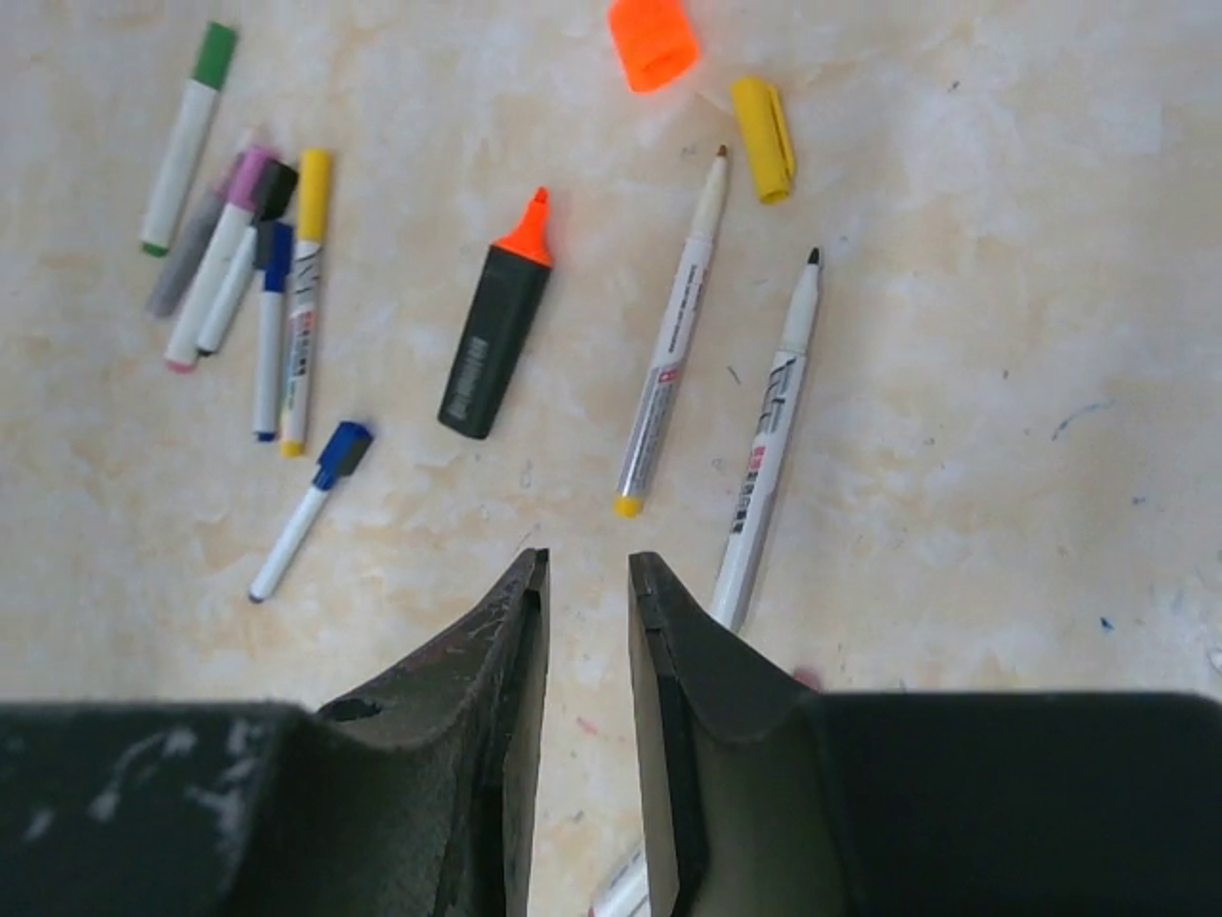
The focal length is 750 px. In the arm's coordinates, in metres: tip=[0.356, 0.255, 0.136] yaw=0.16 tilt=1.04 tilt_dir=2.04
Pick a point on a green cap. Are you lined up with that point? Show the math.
Green cap: at (218, 46)
Going straight down, the gripper lands at: (754, 554)
Error right in the picture ≈ -0.266 m
Error up in the picture ≈ 0.251 m
Picture right, in the arm's axes = (cos(yaw), sin(yaw)) = (cos(0.16), sin(0.16)) = (0.987, 0.159)
Picture up, in the arm's axes = (-sin(yaw), cos(yaw)) = (-0.159, 0.987)
Move = error right × picture right + error up × picture up = -0.266 × (0.987, 0.159) + 0.251 × (-0.159, 0.987) = (-0.302, 0.205) m
Goal = tip + move = (0.356, 0.255) + (-0.302, 0.205) = (0.054, 0.460) m
Length of the move = √((-0.302)² + 0.205²) = 0.365 m
Lined up (within 0.02 m)? 0.365 ≥ 0.02, so no
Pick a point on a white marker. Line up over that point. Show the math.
White marker: at (673, 344)
Going straight down, the gripper lands at: (754, 554)
Error right in the picture ≈ -0.025 m
Error up in the picture ≈ 0.072 m
Picture right, in the arm's axes = (cos(yaw), sin(yaw)) = (cos(0.16), sin(0.16)) = (0.987, 0.159)
Picture up, in the arm's axes = (-sin(yaw), cos(yaw)) = (-0.159, 0.987)
Move = error right × picture right + error up × picture up = -0.025 × (0.987, 0.159) + 0.072 × (-0.159, 0.987) = (-0.036, 0.067) m
Goal = tip + move = (0.356, 0.255) + (-0.036, 0.067) = (0.320, 0.322) m
Length of the move = √((-0.036)² + 0.067²) = 0.076 m
Lined up already (within 0.02 m)? 0.076 ≥ 0.02, so no
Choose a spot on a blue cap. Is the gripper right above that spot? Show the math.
Blue cap: at (350, 440)
Going straight down, the gripper lands at: (754, 554)
Error right in the picture ≈ -0.173 m
Error up in the picture ≈ 0.046 m
Picture right, in the arm's axes = (cos(yaw), sin(yaw)) = (cos(0.16), sin(0.16)) = (0.987, 0.159)
Picture up, in the arm's axes = (-sin(yaw), cos(yaw)) = (-0.159, 0.987)
Move = error right × picture right + error up × picture up = -0.173 × (0.987, 0.159) + 0.046 × (-0.159, 0.987) = (-0.178, 0.018) m
Goal = tip + move = (0.356, 0.255) + (-0.178, 0.018) = (0.178, 0.273) m
Length of the move = √((-0.178)² + 0.018²) = 0.179 m
Lined up (within 0.02 m)? 0.179 ≥ 0.02, so no
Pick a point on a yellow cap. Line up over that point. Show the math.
Yellow cap: at (757, 100)
Going straight down, the gripper lands at: (754, 554)
Error right in the picture ≈ 0.008 m
Error up in the picture ≈ 0.151 m
Picture right, in the arm's axes = (cos(yaw), sin(yaw)) = (cos(0.16), sin(0.16)) = (0.987, 0.159)
Picture up, in the arm's axes = (-sin(yaw), cos(yaw)) = (-0.159, 0.987)
Move = error right × picture right + error up × picture up = 0.008 × (0.987, 0.159) + 0.151 × (-0.159, 0.987) = (-0.016, 0.150) m
Goal = tip + move = (0.356, 0.255) + (-0.016, 0.150) = (0.340, 0.405) m
Length of the move = √((-0.016)² + 0.150²) = 0.151 m
Lined up already (within 0.02 m)? 0.151 ≥ 0.02, so no
